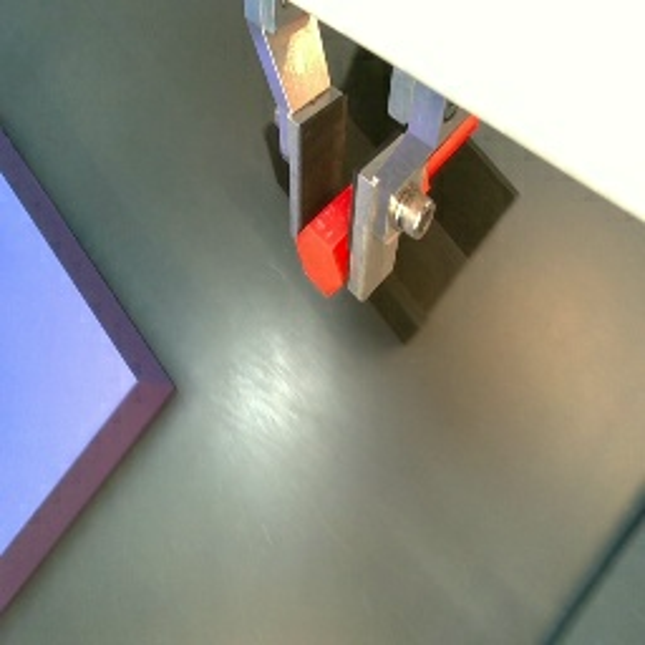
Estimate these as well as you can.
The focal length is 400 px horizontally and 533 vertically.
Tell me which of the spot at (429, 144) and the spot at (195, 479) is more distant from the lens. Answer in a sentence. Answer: Depth comparison of the spot at (429, 144) and the spot at (195, 479): the farther is the spot at (195, 479).
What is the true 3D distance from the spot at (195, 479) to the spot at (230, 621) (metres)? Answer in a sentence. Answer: distance from the spot at (195, 479) to the spot at (230, 621) is roughly 0.066 metres
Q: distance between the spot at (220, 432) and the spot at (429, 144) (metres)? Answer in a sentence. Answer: The straight-line distance between the spot at (220, 432) and the spot at (429, 144) is 0.191 metres.
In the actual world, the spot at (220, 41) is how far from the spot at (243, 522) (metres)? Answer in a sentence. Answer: The segment joining the spot at (220, 41) and the spot at (243, 522) has a length of 0.251 metres.
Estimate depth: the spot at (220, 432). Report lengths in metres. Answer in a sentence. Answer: Along the camera's viewing axis, the spot at (220, 432) is 0.249 metres out.
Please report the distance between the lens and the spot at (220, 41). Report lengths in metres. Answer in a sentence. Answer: The spot at (220, 41) is at a depth of 0.285 metres.
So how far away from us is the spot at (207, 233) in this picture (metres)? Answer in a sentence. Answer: From where the picture was taken, the spot at (207, 233) is about 0.266 metres away.
